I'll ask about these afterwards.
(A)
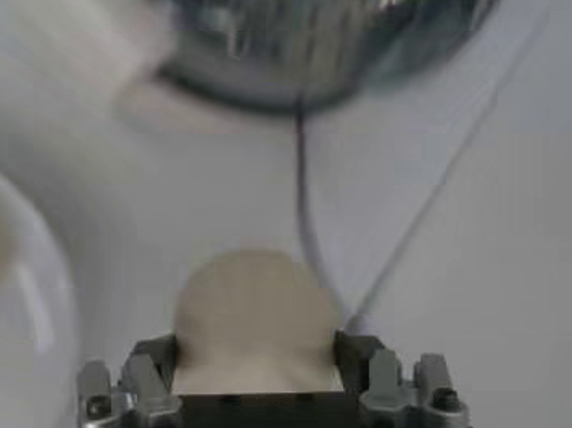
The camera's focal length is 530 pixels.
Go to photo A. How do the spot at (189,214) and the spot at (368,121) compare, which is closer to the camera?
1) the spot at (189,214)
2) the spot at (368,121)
1) the spot at (189,214)
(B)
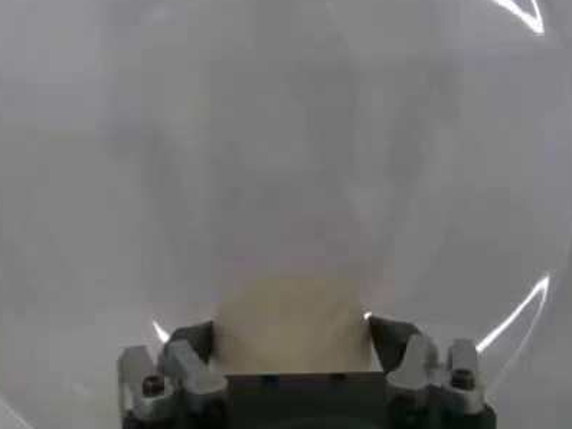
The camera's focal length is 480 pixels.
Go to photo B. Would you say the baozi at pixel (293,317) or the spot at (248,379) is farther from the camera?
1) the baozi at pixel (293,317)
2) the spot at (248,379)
1) the baozi at pixel (293,317)
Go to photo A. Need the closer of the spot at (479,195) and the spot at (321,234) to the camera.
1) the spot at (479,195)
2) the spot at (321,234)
2) the spot at (321,234)
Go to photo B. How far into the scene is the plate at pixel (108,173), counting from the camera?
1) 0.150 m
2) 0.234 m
2) 0.234 m
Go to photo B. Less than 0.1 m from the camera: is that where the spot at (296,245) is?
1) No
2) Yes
1) No
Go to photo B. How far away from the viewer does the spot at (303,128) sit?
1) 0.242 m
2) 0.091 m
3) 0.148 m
1) 0.242 m
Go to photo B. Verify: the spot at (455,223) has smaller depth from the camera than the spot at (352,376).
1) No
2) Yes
1) No
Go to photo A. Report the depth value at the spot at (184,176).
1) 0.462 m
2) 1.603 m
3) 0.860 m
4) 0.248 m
1) 0.462 m
